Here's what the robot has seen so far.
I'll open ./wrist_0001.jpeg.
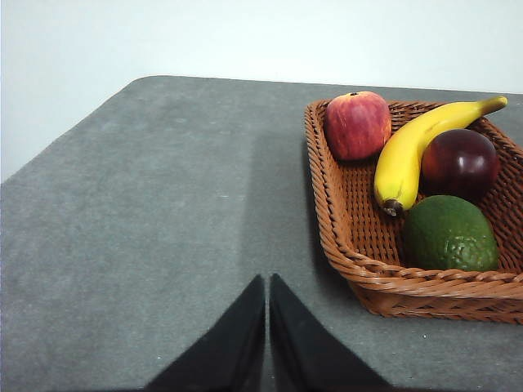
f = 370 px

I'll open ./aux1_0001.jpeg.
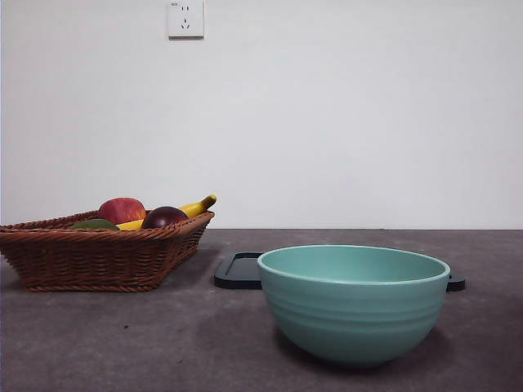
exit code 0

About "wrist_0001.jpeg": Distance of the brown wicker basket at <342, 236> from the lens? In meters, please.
~0.23 m.
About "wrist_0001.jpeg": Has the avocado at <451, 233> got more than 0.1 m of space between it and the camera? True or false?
True.
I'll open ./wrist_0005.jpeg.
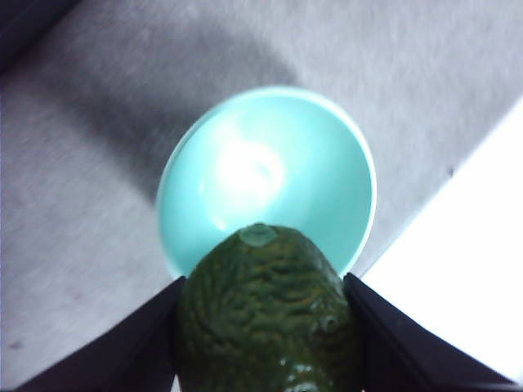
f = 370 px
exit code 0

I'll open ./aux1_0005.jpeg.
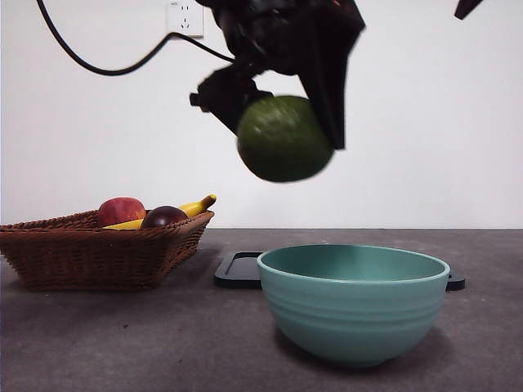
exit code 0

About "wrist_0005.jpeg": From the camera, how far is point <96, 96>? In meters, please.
~0.20 m.
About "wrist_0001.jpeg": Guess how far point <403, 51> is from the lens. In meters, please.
~0.67 m.
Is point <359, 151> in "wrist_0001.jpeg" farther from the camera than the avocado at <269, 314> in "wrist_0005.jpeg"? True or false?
True.
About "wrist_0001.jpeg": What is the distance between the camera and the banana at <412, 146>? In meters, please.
~0.36 m.
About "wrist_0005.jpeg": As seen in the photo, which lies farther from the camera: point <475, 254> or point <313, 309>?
Point <475, 254>.
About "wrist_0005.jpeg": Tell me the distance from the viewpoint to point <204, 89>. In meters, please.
~0.22 m.
